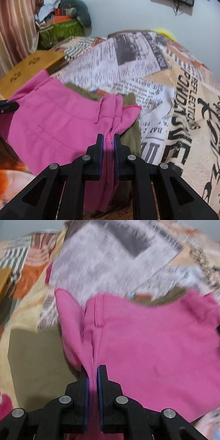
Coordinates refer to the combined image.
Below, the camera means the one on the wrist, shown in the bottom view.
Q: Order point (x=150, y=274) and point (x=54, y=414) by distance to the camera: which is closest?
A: point (x=54, y=414)
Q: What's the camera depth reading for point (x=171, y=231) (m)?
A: 0.330 metres
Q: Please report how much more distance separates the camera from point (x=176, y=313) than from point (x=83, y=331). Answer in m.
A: 0.048 metres
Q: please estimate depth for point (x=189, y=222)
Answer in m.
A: 0.985 metres
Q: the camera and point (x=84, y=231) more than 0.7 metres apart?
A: nope
